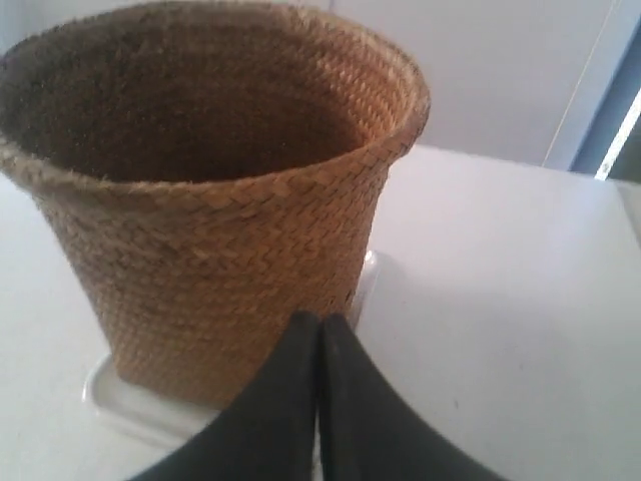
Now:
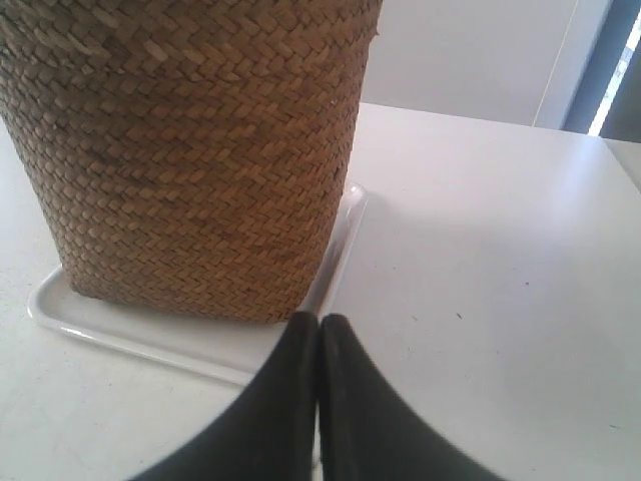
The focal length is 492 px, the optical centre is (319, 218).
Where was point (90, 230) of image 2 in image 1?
[135, 352]
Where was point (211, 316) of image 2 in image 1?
hidden
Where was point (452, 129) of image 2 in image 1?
[464, 174]
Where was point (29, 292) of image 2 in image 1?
[81, 376]
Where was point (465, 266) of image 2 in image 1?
[468, 343]
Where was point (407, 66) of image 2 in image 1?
hidden
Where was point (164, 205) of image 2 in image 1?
[198, 342]
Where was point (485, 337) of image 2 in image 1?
[482, 425]
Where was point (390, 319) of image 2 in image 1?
hidden
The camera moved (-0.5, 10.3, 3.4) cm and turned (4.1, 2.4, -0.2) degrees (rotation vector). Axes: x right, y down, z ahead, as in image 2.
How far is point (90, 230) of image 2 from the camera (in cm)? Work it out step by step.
Same point in image 1: (135, 352)
Lens distortion: small
With the camera's turn undone = (135, 352) rotated by (-4.1, -2.4, 0.2) degrees = (106, 393)
Shift in y = 393 - 230 = 163 px
Pixels from centre = 393 - 218 = 175 px
Depth = (focal length * move down - pixels from centre * move ahead) / shift = (492 * 10.3 - 175 * 3.4) / 163 = (5067.6 - 595) / 163 = 4472.6 / 163 = 27.4 cm
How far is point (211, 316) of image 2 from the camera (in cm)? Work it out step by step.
Same point in image 1: hidden, so can't triangulate
Estimated depth: about 32.1 cm
